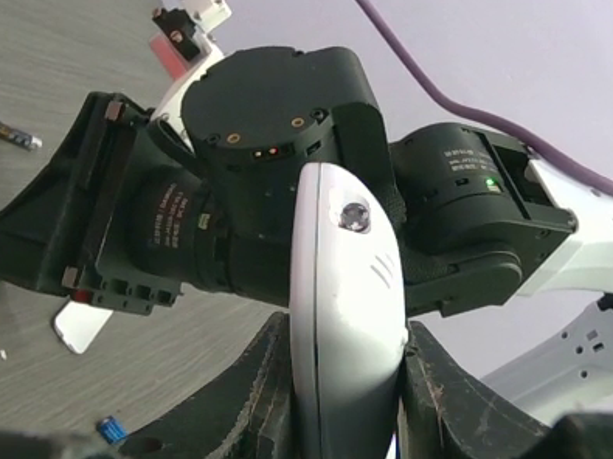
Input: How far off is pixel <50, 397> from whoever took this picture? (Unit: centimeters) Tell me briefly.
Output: In this image, the depth of pixel <50, 397> is roughly 35.0 centimeters.
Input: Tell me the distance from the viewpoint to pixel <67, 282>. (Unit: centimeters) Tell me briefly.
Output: Pixel <67, 282> sits 28.6 centimeters from the camera.
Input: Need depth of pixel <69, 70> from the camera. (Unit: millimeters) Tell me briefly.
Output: Pixel <69, 70> lies at roughly 538 millimeters from the camera.
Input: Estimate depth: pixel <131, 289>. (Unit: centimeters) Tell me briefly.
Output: Pixel <131, 289> has a depth from the camera of 31.1 centimeters.
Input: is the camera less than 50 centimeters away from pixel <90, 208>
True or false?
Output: True
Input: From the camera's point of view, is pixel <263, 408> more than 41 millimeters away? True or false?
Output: True
